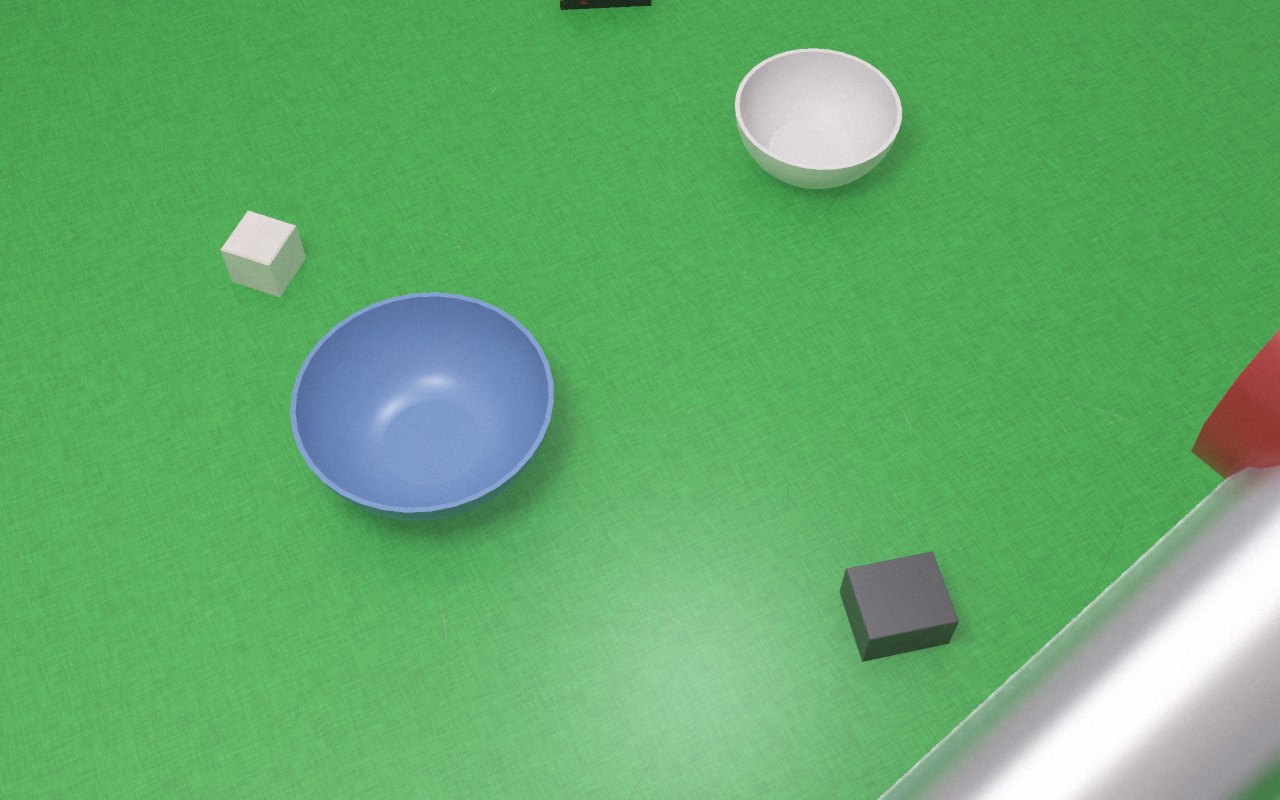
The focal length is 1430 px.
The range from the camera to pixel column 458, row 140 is 100cm.
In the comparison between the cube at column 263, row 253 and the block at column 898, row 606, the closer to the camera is the block.
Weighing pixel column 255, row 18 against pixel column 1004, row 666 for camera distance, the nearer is pixel column 1004, row 666.
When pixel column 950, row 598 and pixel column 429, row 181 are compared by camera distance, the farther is pixel column 429, row 181.
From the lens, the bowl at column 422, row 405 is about 88cm away.
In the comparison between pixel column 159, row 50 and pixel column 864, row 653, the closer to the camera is pixel column 864, row 653.
